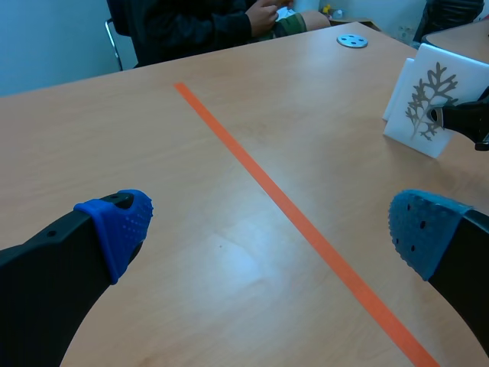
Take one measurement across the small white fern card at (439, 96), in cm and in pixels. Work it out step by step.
Physical size: about 13.5 cm
Opposite edges: (414, 149), (459, 55)
Size in the image = sqrt((459 - 414)^2 + (149 - 55)^2) = 104 px
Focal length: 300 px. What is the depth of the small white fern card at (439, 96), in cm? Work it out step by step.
Depth = focal length * physical size / size in the image = 300 * 13.5 / 104 = 38.9 cm
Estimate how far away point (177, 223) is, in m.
0.35
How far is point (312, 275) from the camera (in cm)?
31.3
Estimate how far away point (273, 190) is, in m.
0.39
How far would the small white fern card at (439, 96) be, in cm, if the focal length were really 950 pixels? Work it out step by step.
Depth = focal length * physical size / size in the image = 950 * 13.5 / 104 = 123.3 cm
